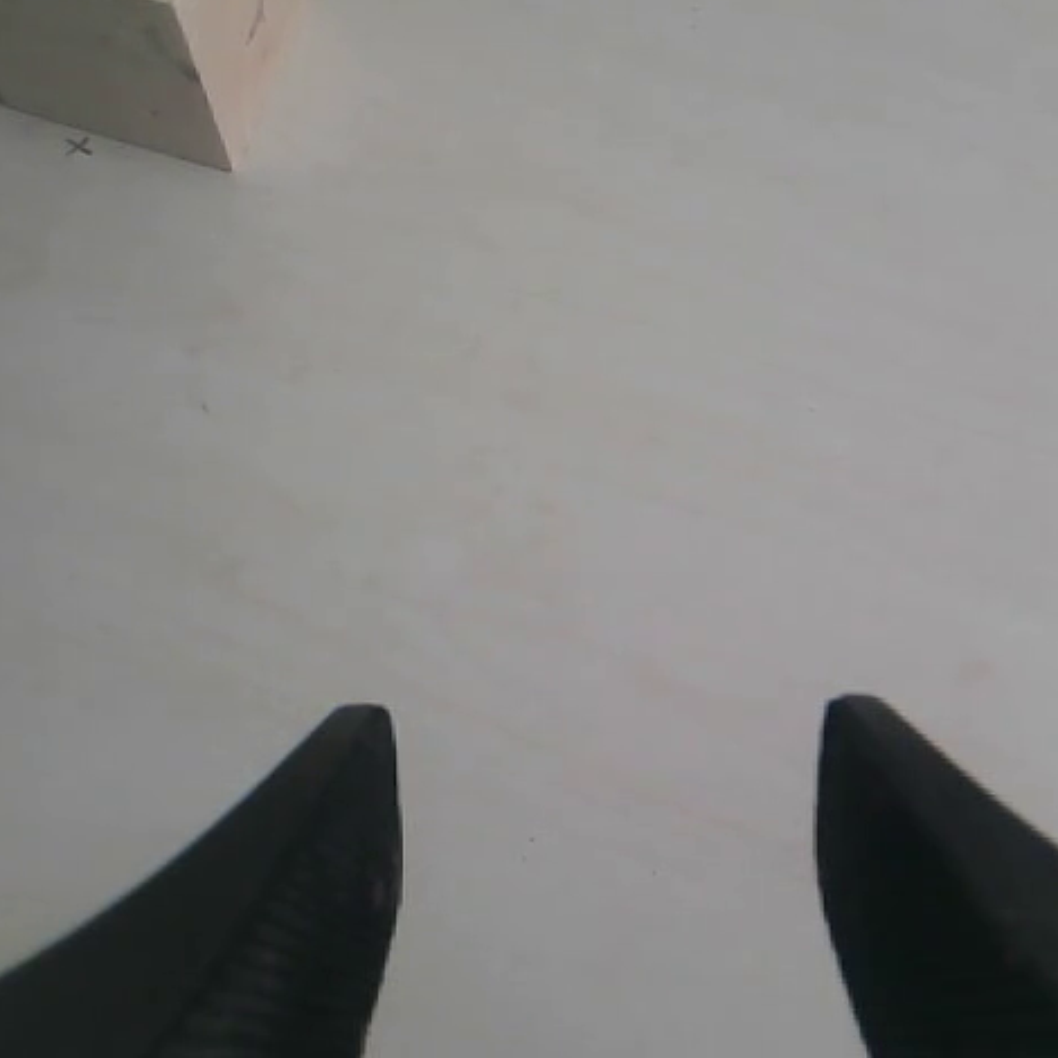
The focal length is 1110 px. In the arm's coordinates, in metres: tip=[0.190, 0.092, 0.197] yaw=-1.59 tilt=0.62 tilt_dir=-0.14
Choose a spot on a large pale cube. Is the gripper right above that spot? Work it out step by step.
Large pale cube: at (151, 61)
Going straight down, the gripper lands at: (522, 777)
Offset right in the image ~ -0.117 m
Offset up in the image ~ 0.204 m
Image right, in the arm's axes = (cos(yaw), sin(yaw)) = (cos(-1.59), sin(-1.59)) = (-0.019, -1.000)
Image up, in the arm's axes = (-sin(yaw), cos(yaw)) = (1.000, -0.019)
Move = offset right * image right + offset up * image up = -0.117 * (-0.019, -1.000) + 0.204 * (1.000, -0.019) = (0.206, 0.113) m
Goal = tip + move = (0.190, 0.092) + (0.206, 0.113) = (0.396, 0.205) m
Distance to move = sqrt(0.206**2 + 0.113**2) = 0.235 m
Lined up (within 0.02 m)? 0.235 >= 0.02, so no
